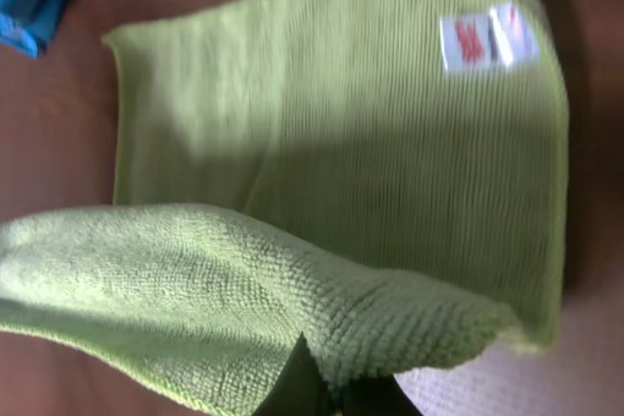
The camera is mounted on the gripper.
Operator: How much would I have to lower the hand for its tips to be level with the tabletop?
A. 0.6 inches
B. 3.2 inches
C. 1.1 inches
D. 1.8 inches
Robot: B.
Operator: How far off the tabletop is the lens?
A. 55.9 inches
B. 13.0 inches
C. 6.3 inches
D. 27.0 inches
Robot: C.
